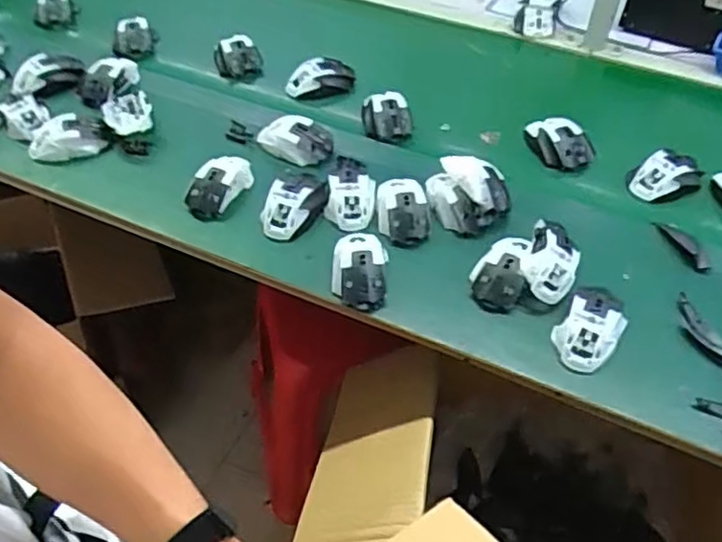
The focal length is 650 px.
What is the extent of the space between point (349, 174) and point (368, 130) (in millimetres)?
144

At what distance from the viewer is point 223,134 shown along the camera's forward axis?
3.241ft

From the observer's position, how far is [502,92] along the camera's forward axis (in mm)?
1362

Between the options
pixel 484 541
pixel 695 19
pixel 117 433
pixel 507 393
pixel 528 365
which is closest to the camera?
pixel 117 433

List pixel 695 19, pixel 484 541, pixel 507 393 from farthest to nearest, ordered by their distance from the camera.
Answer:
1. pixel 695 19
2. pixel 507 393
3. pixel 484 541

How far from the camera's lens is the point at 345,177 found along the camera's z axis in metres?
0.893

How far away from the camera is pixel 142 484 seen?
394mm

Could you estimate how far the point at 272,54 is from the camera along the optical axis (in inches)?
58.12

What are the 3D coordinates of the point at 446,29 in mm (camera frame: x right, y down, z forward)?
(166, -468, 1255)

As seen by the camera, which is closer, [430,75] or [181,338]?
[430,75]

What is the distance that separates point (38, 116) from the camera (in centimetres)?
97.9

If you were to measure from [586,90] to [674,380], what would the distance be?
723 millimetres

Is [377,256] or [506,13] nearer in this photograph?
[377,256]

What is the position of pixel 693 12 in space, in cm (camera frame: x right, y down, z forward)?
(62.6, -48.6, 122.1)

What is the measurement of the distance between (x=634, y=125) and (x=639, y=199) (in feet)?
1.432

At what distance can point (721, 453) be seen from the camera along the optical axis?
0.675 meters

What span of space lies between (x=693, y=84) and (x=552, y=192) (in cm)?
43.5

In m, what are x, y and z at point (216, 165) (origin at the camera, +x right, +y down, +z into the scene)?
(-0.200, -0.147, 0.899)

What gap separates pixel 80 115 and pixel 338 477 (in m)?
0.662

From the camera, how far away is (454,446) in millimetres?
1016

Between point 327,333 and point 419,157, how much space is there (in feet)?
0.990

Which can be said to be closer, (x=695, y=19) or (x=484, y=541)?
(x=484, y=541)

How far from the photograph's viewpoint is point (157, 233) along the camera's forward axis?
866 millimetres
